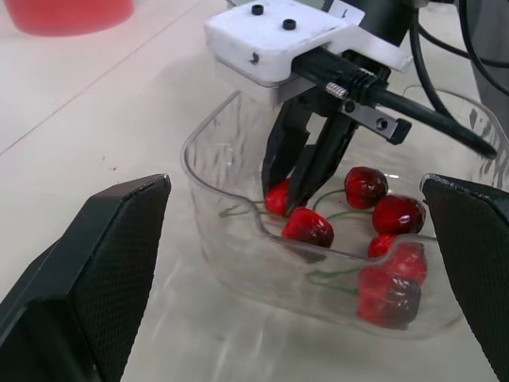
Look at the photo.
Check whether the width of the cherry at <366, 185> is under 46 mm.

Yes

